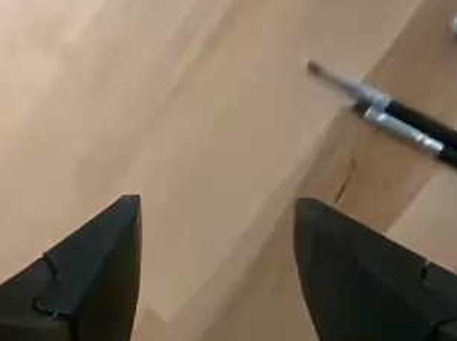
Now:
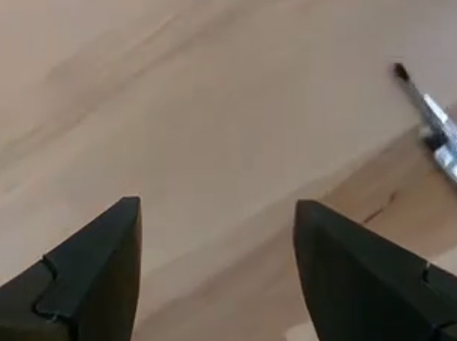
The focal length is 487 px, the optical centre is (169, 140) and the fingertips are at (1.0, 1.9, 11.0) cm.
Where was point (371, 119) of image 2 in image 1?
[309, 110]
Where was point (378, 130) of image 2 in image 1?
[316, 118]
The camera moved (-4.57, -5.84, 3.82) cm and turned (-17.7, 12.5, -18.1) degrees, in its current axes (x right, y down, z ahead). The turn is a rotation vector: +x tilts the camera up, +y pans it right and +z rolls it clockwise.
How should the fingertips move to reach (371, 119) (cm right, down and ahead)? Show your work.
Same point in image 1: (309, 110)
Lens distortion: small
Without the rotation = (309, 110) rotated by (17.7, -12.5, 18.1) degrees = (231, -12)
Shift in x = 231 - 371 = -140 px
Pixels from centre = 231 - 169 = 62 px
Depth = (focal length * move right - pixels from centre * move ahead) / shift = (487 * (-4.57) - 62 * 3.82) / (-140) = (-2225.59 - 236.84) / (-140) = -2462.43 / (-140) = 17.6 cm
Right of the camera = (x - centre x) * depth / focal length = (371 - 169) * 17.6 / 487 = 7.3 cm
Down from the camera = (y - centre y) * depth / focal length = (119 - 140) * 17.6 / 487 = -0.8 cm
From the fingertips = (right, down, depth) - fingertips = (7.3, -0.8, 17.6) - (1.0, 1.9, 11.0) = (6.3, -2.7, 6.6) cm
Would the fingertips close on that exact spot? no
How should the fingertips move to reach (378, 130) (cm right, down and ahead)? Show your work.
Same point in image 1: (316, 118)
Lens distortion: small
Without the rotation = (316, 118) rotated by (17.7, -12.5, 18.1) degrees = (234, -2)
Shift in x = 234 - 378 = -144 px
Pixels from centre = 234 - 169 = 65 px
Depth = (focal length * move right - pixels from centre * move ahead) / shift = (487 * (-4.57) - 65 * 3.82) / (-144) = (-2225.59 - 248.3) / (-144) = -2473.89 / (-144) = 17.2 cm
Right of the camera = (x - centre x) * depth / focal length = (378 - 169) * 17.2 / 487 = 7.4 cm
Down from the camera = (y - centre y) * depth / focal length = (130 - 140) * 17.2 / 487 = -0.4 cm
From the fingertips = (right, down, depth) - fingertips = (7.4, -0.4, 17.2) - (1.0, 1.9, 11.0) = (6.4, -2.3, 6.2) cm
Would the fingertips close on that exact spot? no
